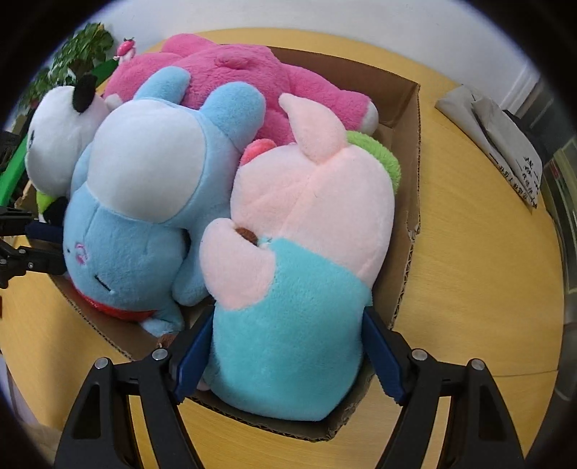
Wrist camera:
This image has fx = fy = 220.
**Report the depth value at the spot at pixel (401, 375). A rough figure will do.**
7 cm

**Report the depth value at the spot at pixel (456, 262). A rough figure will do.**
20 cm

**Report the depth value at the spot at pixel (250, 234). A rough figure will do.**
10 cm

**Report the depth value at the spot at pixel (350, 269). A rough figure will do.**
10 cm

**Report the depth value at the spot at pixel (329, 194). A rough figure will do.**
10 cm

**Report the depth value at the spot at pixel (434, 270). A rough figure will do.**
20 cm

